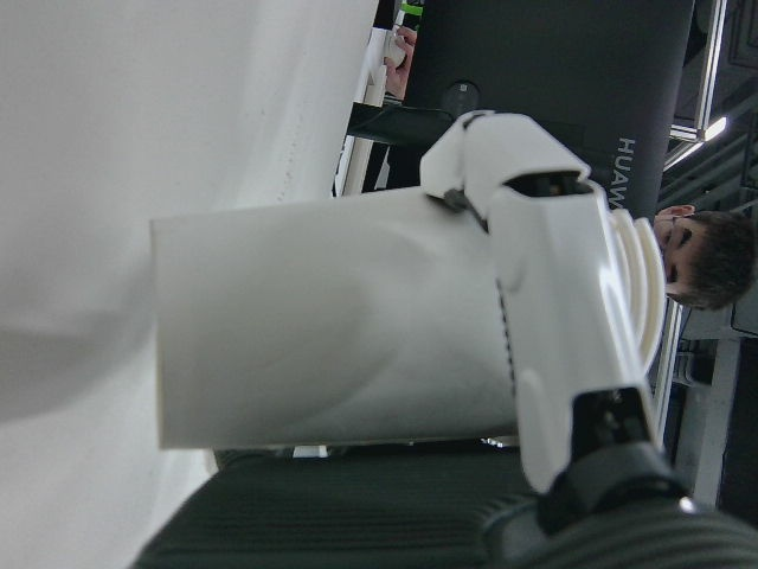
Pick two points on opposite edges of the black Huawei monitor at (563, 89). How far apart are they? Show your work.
Real size ≈ 30.5 cm
Endpoints: (413, 60), (673, 110)
Apparent size = √((673 − 413)² + (110 − 60)²) = 265 px
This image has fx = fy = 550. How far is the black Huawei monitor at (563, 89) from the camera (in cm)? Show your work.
Depth = focal length × real size ÷ apparent size = 550 × 30.5 ÷ 265 = 63.3 cm
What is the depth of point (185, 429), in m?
0.112
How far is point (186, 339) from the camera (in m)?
0.111
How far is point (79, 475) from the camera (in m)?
0.214
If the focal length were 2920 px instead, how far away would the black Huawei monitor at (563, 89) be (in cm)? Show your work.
Depth = focal length × real size ÷ apparent size = 2920 × 30.5 ÷ 265 = 336.1 cm
